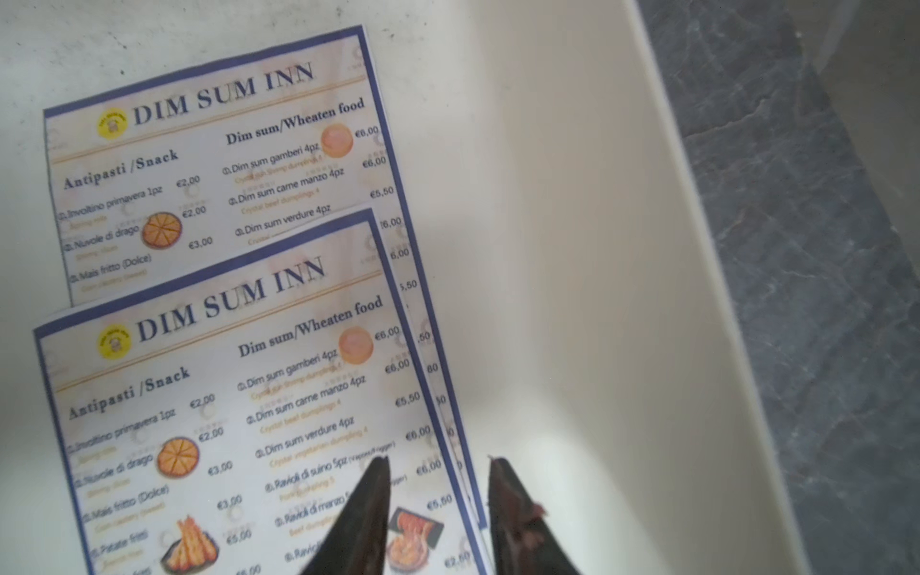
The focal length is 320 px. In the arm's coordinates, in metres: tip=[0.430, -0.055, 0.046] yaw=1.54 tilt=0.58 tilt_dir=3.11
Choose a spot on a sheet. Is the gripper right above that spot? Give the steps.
Sheet: pixel (234, 384)
Where the gripper would land: (445, 441)
Offset right in the image ≈ -0.080 m
Offset up in the image ≈ 0.019 m
Image right, in the arm's axes = (cos(yaw), sin(yaw)) = (cos(1.54), sin(1.54)) = (0.031, 1.000)
Image up, in the arm's axes = (-sin(yaw), cos(yaw)) = (-1.000, 0.031)
Move = offset right · image right + offset up · image up = -0.080 · (0.031, 1.000) + 0.019 · (-1.000, 0.031) = (-0.021, -0.079) m
Goal = tip + move = (0.430, -0.055) + (-0.021, -0.079) = (0.409, -0.134) m
Distance to move = √((-0.021)² + (-0.079)²) = 0.082 m
Lined up (within 0.02 m)? 0.082 ≥ 0.02, so no
